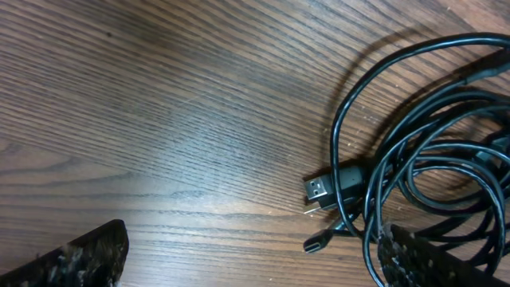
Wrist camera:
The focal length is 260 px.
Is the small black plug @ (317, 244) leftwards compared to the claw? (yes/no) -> no
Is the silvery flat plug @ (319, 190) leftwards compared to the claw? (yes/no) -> no
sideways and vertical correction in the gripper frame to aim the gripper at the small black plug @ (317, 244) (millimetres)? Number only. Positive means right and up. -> 47, -80
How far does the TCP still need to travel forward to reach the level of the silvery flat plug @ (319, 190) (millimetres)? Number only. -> 70
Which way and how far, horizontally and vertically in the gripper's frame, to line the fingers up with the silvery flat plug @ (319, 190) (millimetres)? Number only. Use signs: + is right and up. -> 43, -30
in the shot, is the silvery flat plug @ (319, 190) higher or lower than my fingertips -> higher
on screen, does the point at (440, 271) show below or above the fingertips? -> below
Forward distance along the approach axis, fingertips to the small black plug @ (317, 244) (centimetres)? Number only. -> 7.0
